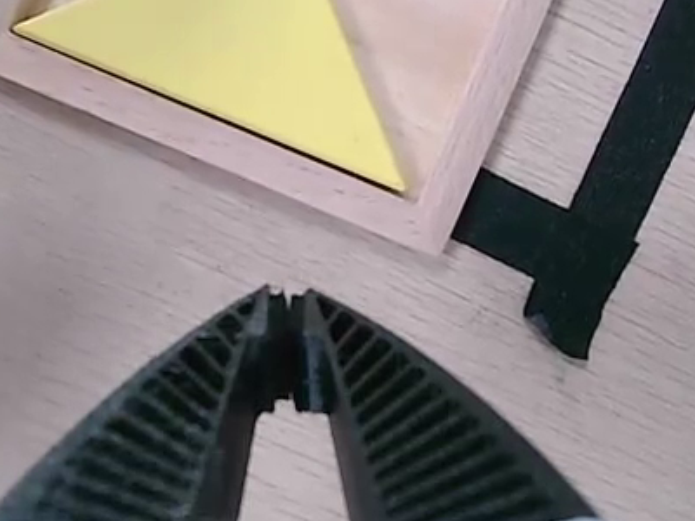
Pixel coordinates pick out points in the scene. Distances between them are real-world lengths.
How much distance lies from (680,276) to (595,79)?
54 mm

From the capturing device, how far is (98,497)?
90 mm

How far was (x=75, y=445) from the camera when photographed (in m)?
0.096

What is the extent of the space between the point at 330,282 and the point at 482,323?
0.039 meters

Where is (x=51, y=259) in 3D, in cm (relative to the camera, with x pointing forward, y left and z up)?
(18.9, 7.1, 0.0)

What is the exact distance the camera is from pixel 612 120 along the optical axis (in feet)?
0.634

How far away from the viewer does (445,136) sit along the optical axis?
185 millimetres

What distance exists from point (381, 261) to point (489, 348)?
1.36 inches

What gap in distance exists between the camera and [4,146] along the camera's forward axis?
18.6 cm

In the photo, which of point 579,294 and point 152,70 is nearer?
point 152,70

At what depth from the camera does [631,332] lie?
0.655 feet

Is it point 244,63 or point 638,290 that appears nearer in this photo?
point 244,63

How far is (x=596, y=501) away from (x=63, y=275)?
5.64 inches

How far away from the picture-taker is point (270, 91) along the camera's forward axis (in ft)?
0.584

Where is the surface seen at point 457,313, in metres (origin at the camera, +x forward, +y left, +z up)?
(0.196, -0.027, -0.013)

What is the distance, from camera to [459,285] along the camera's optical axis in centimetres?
19.6
